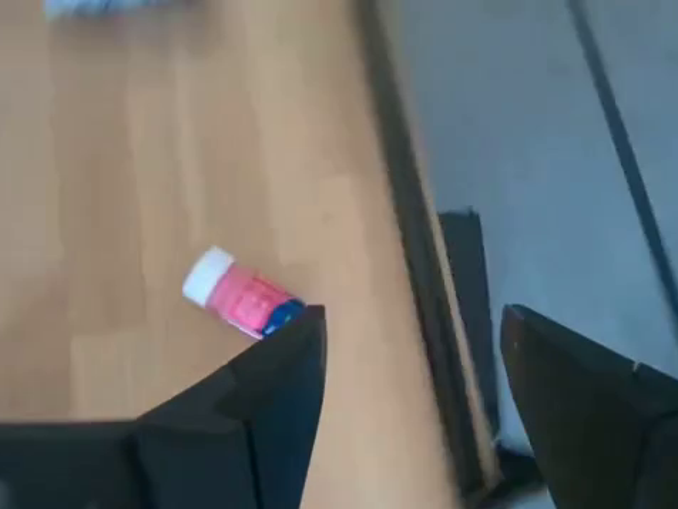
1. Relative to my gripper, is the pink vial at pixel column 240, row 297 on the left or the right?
left
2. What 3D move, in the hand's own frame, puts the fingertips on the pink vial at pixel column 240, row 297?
8.9 cm left; 7.2 cm down; 17.0 cm forward
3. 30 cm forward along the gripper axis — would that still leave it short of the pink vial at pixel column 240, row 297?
no
